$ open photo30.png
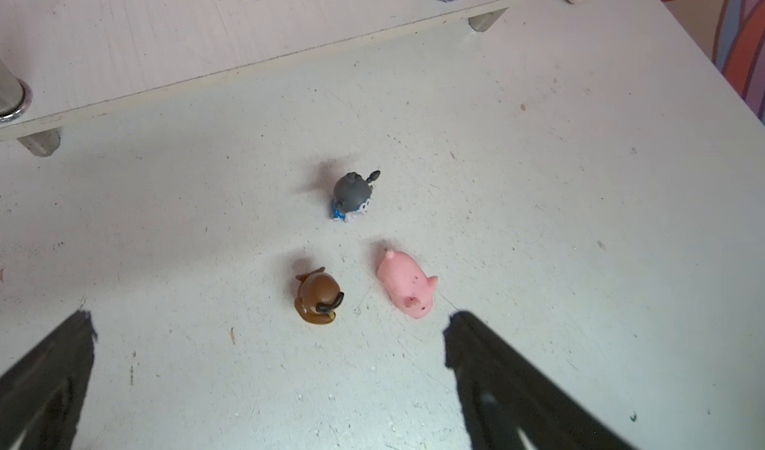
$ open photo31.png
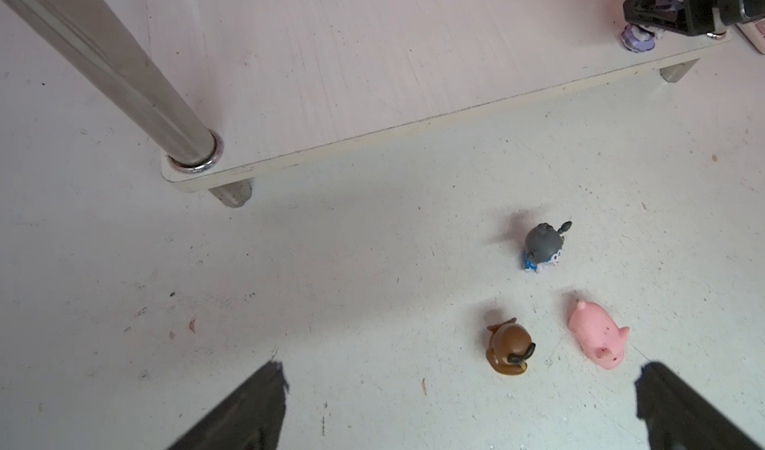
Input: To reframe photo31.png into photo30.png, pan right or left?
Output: right
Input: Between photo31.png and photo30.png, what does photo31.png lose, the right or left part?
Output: right
